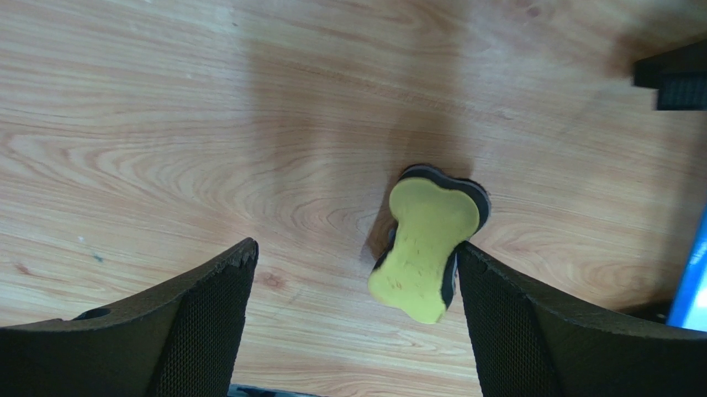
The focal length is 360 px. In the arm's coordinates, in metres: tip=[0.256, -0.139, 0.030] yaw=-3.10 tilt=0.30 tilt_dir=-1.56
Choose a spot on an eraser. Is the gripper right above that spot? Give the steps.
Eraser: at (427, 240)
Spot straight below the gripper: (356, 217)
Error right in the image ≈ 0.029 m
Error up in the image ≈ 0.005 m, after correcting for the viewing angle (in raw pixels, the point is below the landing spot)
Image right, in the arm's axes = (cos(yaw), sin(yaw)) = (cos(-3.10), sin(-3.10)) = (-0.999, -0.042)
Image up, in the arm's axes = (-sin(yaw), cos(yaw)) = (0.042, -0.999)
Move = error right × image right + error up × image up = 0.029 × (-0.999, -0.042) + 0.005 × (0.042, -0.999) = (-0.029, -0.006) m
Target = tip + move = (0.256, -0.139) + (-0.029, -0.006) = (0.227, -0.145) m
Length of the move = √((-0.029)² + (-0.006)²) = 0.030 m
Lined up (within 0.02 m)? 0.030 ≥ 0.02, so no
